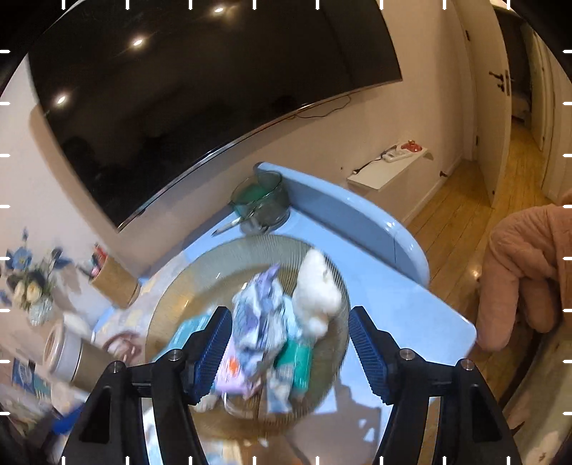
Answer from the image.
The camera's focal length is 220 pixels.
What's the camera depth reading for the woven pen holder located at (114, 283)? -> 38.4 centimetres
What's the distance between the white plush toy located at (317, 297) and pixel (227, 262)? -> 18.6 centimetres
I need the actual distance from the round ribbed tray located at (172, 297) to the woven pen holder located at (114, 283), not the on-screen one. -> 23.3 centimetres
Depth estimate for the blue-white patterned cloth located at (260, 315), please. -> 21.0 centimetres
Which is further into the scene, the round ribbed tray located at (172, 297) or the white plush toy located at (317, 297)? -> The round ribbed tray
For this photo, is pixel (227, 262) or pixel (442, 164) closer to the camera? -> Pixel (227, 262)
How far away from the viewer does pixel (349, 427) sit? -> 17.3 centimetres
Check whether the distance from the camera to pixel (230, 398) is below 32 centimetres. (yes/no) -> Yes
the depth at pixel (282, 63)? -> 33.6 centimetres
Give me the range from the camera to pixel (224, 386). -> 20.2 centimetres
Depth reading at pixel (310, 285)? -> 20.9 centimetres
